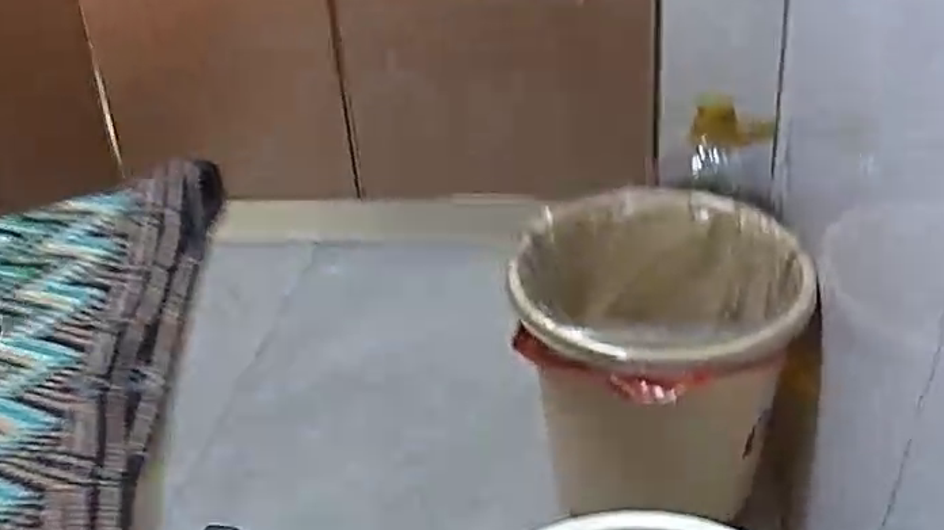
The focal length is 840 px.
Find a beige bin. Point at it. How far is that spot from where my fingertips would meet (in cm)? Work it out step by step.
Where the fingertips would meet: pixel (604, 528), depth ≈ 12.9 cm
Beige bin: pixel (634, 414), depth ≈ 69.5 cm
Forward = object depth - fingertip depth = 69.5 - 12.9 = 56.6 cm
Right of the fingertips ≈ 3.0 cm
Down from the fingertips ≈ 6.0 cm
Distance = √(forward² + right² + down²) = √(56.6² + 3.0² + 6.0²) = 57.0 cm
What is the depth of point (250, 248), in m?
1.307
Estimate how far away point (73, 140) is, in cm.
112.4
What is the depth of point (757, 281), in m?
0.815
